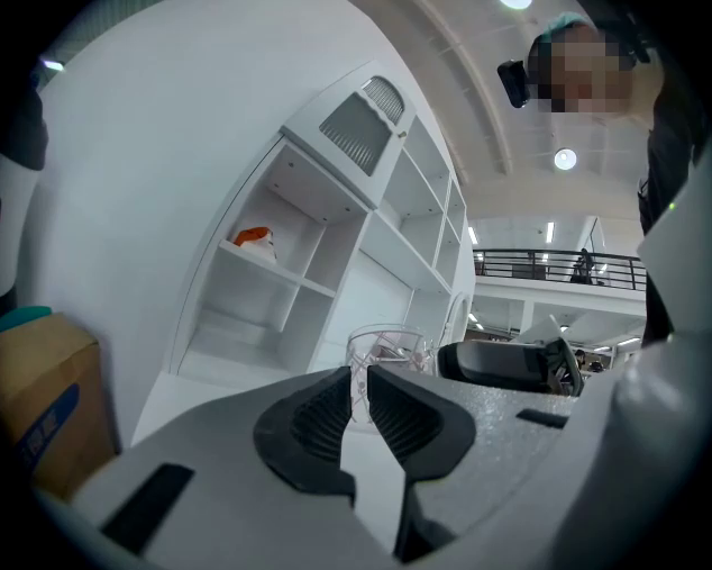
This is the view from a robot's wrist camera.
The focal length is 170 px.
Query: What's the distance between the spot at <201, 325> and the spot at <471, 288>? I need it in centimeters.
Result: It's about 264.2 centimeters.
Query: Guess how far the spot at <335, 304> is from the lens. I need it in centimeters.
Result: About 39.2 centimeters.
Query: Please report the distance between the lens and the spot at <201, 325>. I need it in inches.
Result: The depth is 15.1 inches.
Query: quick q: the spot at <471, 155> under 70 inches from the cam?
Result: no
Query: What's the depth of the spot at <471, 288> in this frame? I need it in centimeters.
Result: 207.7 centimeters, roughly.
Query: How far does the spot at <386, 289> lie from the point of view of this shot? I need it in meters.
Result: Depth: 0.892 meters.
